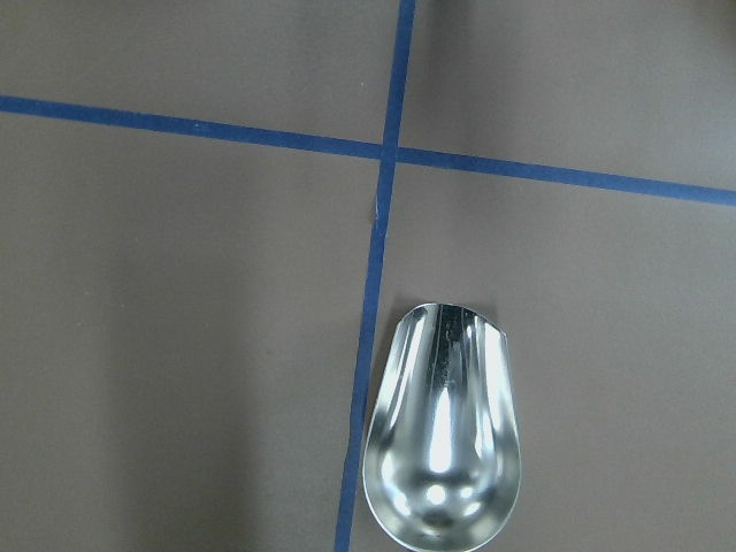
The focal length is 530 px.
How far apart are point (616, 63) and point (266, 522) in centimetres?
38.5

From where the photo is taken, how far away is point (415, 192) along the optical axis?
13.73 inches

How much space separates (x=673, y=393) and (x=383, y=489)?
21.3cm

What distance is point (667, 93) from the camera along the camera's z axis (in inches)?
14.09

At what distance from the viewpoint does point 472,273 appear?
1.164ft

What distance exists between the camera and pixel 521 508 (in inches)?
14.47

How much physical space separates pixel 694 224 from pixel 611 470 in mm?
180

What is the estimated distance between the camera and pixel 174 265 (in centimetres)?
34.0

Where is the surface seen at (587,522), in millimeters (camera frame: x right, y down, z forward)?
(153, 174, 372)

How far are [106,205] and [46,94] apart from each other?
7.6 centimetres

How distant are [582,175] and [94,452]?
1.209 feet

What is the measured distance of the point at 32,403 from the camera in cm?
33.8

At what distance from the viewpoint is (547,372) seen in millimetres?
363

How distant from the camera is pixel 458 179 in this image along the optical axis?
1.150 ft

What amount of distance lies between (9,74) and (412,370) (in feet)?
1.02

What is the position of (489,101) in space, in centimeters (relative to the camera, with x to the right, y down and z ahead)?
(7.9, -11.3, 34.9)

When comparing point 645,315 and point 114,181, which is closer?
point 114,181

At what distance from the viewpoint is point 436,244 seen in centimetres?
35.2

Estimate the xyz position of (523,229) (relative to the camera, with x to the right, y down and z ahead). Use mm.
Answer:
(103, -30, 356)

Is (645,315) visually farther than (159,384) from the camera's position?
Yes
